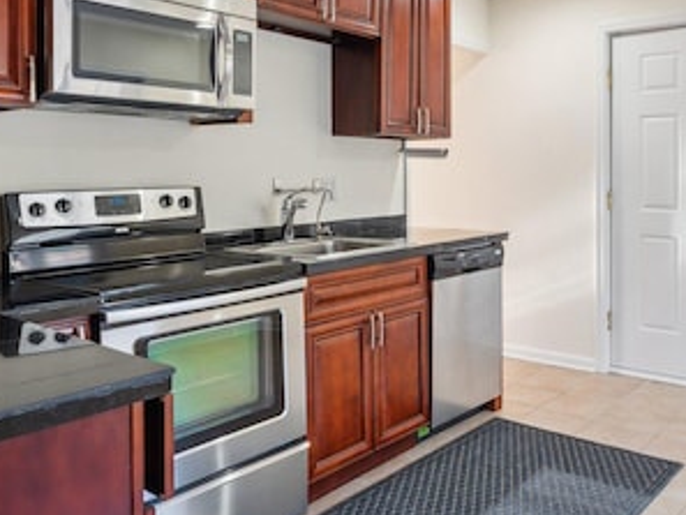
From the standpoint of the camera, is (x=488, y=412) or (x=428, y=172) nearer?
(x=488, y=412)

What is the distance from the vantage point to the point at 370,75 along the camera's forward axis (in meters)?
3.36

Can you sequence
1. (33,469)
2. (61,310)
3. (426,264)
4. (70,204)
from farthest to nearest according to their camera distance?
1. (426,264)
2. (70,204)
3. (61,310)
4. (33,469)

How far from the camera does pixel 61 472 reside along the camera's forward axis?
112 centimetres

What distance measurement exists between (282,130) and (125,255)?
100 cm

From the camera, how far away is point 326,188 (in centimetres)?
347

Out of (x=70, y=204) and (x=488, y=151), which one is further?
(x=488, y=151)

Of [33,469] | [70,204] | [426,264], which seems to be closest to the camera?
[33,469]

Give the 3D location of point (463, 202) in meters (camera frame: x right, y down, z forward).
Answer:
(0.82, -0.38, 4.88)

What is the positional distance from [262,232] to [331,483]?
42.3 inches

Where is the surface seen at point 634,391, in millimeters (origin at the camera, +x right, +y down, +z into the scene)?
(1605, 726, 4002)

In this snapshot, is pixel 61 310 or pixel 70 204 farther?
pixel 70 204

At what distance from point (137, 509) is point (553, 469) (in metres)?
2.19

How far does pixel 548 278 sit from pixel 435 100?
1.50m

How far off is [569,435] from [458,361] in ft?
2.00

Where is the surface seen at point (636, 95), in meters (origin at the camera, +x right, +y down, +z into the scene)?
(1.71, -0.94, 4.07)

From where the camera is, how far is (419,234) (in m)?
3.64

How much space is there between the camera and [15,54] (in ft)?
6.91

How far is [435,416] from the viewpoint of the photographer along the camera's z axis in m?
3.32

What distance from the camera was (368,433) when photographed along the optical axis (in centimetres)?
296

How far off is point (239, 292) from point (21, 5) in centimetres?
104

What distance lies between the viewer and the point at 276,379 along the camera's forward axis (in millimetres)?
2486

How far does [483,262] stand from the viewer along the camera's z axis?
3.51m
